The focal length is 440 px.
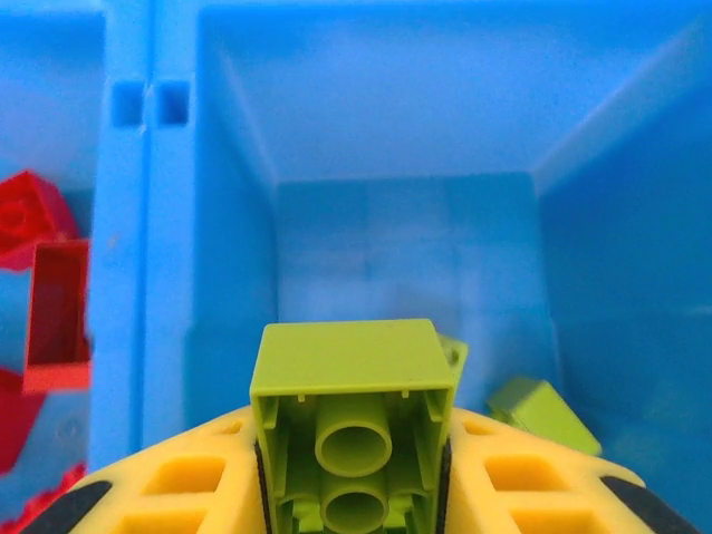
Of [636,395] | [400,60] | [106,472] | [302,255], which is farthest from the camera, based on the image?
[302,255]

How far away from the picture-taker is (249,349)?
5.58 inches

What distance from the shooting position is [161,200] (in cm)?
9.5

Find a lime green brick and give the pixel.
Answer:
[348, 361]

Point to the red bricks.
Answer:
(48,311)

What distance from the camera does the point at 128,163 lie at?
0.096m

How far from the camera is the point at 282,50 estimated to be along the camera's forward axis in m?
0.118

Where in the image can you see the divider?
(151, 222)

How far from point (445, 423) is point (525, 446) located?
0.55 inches

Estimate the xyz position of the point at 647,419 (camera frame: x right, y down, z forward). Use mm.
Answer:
(94, 49, 141)

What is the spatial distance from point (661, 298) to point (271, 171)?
15.1cm

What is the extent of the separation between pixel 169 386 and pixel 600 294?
0.152m

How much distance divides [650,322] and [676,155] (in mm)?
52

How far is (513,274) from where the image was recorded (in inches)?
8.10

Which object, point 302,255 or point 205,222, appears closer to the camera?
point 205,222

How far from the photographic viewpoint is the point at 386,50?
0.121 meters

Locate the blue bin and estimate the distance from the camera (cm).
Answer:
[368,100], 14.5 cm

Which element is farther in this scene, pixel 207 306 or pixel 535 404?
pixel 535 404

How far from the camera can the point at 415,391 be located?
74 millimetres

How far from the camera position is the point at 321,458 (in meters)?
0.074

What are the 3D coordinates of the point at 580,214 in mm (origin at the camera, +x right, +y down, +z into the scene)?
(91, -21, 178)
